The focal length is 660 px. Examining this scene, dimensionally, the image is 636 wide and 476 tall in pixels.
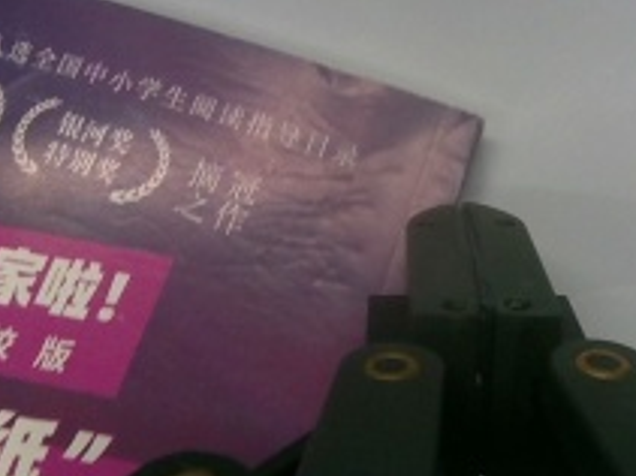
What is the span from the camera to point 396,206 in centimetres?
11.6

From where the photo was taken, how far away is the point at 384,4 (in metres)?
0.130

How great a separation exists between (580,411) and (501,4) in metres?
0.090

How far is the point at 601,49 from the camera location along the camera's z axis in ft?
0.391

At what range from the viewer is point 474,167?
120mm

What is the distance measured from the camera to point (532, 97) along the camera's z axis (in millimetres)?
120

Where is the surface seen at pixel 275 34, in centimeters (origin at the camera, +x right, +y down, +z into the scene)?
(-0.8, -4.1, 13.3)

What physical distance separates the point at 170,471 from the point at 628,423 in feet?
0.139

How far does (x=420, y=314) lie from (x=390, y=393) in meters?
0.012

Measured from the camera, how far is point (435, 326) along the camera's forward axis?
76 mm

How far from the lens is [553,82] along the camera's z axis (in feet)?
0.392

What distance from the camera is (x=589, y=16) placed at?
0.121 m

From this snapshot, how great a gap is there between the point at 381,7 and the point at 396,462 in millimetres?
98

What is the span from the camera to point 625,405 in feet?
0.201

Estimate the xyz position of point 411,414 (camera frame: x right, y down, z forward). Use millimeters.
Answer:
(9, 17, 64)

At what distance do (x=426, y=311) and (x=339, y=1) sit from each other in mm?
80

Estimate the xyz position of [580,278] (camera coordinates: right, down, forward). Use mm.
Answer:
(47, 7, 112)
